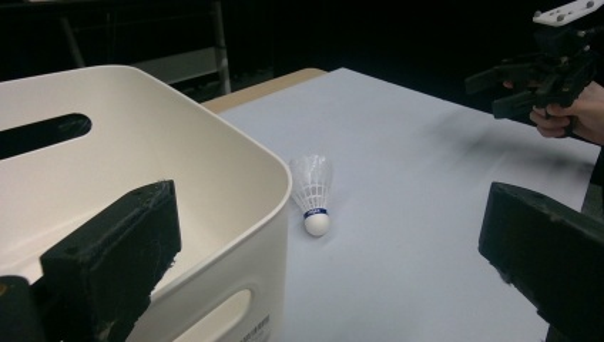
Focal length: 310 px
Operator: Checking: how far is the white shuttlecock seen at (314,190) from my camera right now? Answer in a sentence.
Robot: From where the picture was taken, the white shuttlecock seen at (314,190) is about 323 mm away.
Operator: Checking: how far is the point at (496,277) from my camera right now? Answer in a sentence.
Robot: From where the picture was taken, the point at (496,277) is about 288 mm away.
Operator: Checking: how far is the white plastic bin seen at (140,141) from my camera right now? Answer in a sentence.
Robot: From where the picture was taken, the white plastic bin seen at (140,141) is about 326 mm away.
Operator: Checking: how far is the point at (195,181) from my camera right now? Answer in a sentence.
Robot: From where the picture was taken, the point at (195,181) is about 285 mm away.
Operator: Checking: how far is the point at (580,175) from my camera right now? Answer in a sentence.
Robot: From where the picture was taken, the point at (580,175) is about 422 mm away.
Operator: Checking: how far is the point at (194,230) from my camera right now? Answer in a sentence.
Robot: From where the picture was taken, the point at (194,230) is about 316 mm away.
